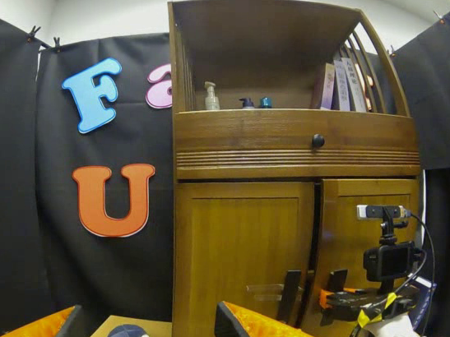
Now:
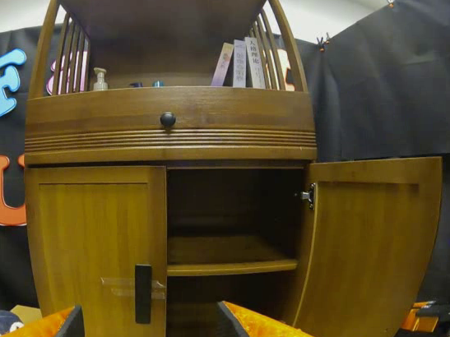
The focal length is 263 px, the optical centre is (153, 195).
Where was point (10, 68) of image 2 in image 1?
[105, 78]
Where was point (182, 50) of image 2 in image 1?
[283, 67]
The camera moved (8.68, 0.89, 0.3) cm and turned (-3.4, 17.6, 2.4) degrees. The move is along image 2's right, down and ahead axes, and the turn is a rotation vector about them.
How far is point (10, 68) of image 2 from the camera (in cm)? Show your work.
Match in image 1: (105, 78)
Lens distortion: too large to triangulate
Depth by eye ≈ 81.6 cm
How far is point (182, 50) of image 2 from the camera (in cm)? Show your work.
Match in image 1: (283, 67)
Lens distortion: too large to triangulate
Depth by eye ≈ 77.0 cm
